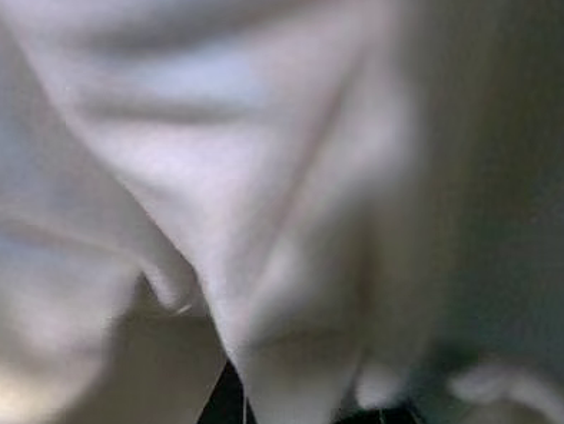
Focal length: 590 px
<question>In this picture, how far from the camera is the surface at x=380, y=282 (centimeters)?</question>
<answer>6.7 cm</answer>
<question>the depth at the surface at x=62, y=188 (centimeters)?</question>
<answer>7.0 cm</answer>
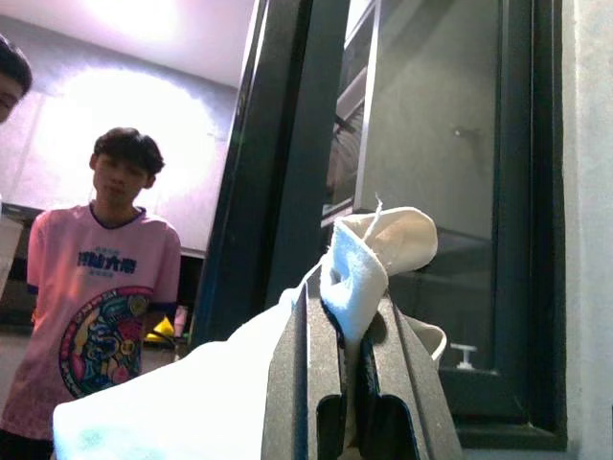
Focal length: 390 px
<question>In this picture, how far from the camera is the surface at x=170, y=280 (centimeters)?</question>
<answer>106.8 cm</answer>
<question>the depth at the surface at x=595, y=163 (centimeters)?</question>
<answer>83.0 cm</answer>
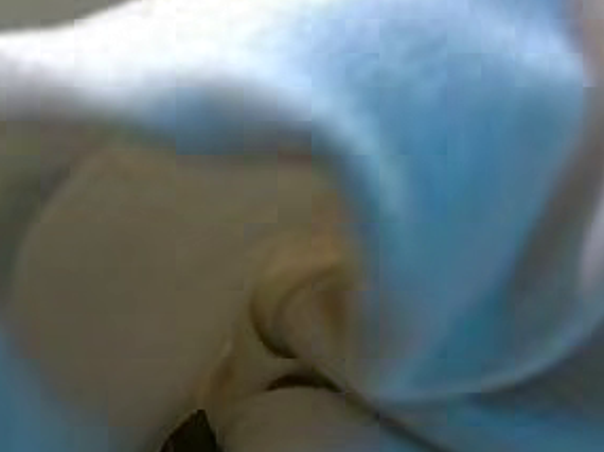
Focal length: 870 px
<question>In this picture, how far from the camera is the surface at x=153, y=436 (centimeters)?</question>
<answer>8.7 cm</answer>
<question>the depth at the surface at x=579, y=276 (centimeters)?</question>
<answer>6.7 cm</answer>
